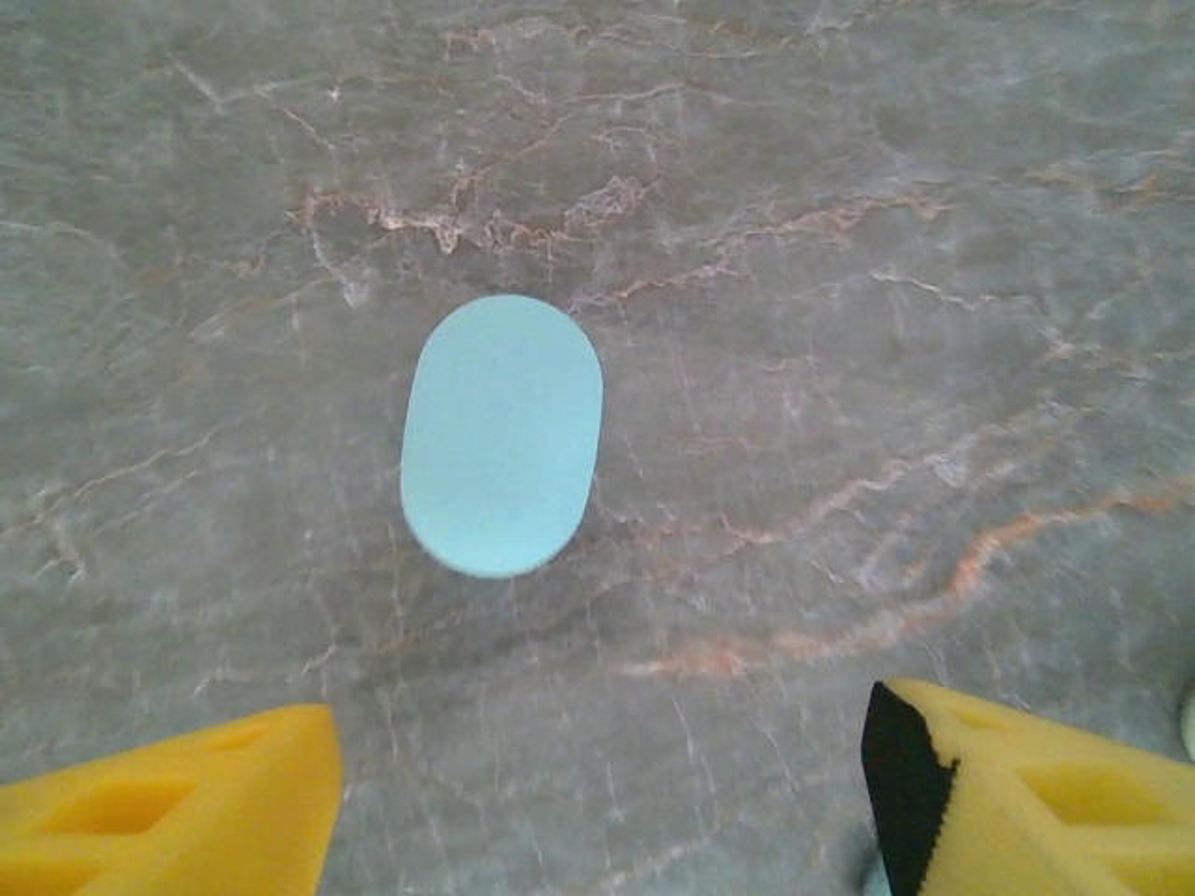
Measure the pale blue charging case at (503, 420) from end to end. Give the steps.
Real size ~ 5.8 cm
Edges: (481, 575), (521, 298)
Apparent size = sqrt((521 - 481)**2 + (575 - 298)**2) = 280 px
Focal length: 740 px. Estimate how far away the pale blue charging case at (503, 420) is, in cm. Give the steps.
Depth = focal length * real size / apparent size = 740 * 5.8 / 280 = 15.3 cm
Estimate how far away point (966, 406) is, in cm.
19.7
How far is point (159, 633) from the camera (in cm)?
16.6
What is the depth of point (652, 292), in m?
0.182
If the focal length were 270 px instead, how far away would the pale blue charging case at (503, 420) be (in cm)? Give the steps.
Depth = focal length * real size / apparent size = 270 * 5.8 / 280 = 5.6 cm
